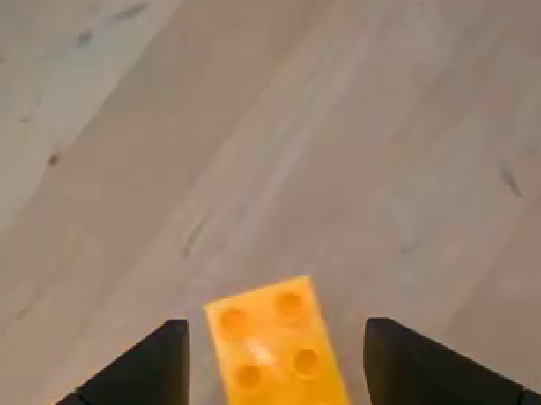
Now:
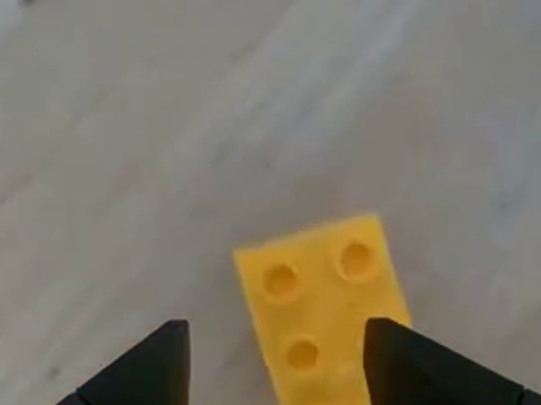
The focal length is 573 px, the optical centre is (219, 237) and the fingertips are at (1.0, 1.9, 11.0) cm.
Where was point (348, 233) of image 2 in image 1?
[284, 288]
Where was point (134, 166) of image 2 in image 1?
[124, 264]
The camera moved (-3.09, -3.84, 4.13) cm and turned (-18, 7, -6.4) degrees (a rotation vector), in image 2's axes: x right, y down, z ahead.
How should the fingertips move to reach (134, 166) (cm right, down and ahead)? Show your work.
Match in image 1: (124, 264)
Lens distortion: small
Corrected for the turn = (124, 264) rotated by (18, -7, 6.4) degrees = (52, 63)
Shift in y = 63 − 166 = -103 px
Pixels from centre = 63 − 237 = -174 px
Depth = (focal length × move down − pixels from centre × move ahead) / shift = (573 × (-3.84) − (-174) × 4.13) / (-103) = (-2200.32 − (-718.62)) / (-103) = -1481.7 / (-103) = 14.4 cm
Right of the camera = (x − centre x) × depth / focal length = (134 − 219) × 14.4 / 573 = -2.1 cm
Down from the camera = (y − centre y) × depth / focal length = (166 − 237) × 14.4 / 573 = -1.8 cm
From the fingertips = (right, down, depth) − fingertips = (-2.1, -1.8, 14.4) − (1.0, 1.9, 11.0) = (-3.1, -3.7, 3.4) cm
Would closing now pinch that exact spot? no
